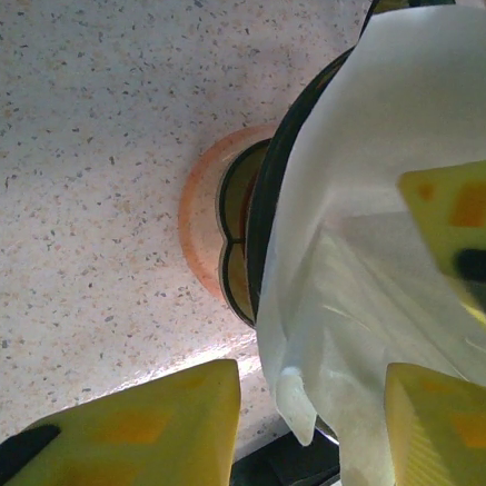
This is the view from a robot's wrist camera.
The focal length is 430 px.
Before approaching the coffee filter seen at (x=429, y=103), the arm must first move 2.4 cm right and 5.4 cm up.
The fingertips would draw even with the coffee filter seen at (x=429, y=103) after a forward move of 2.6 cm.
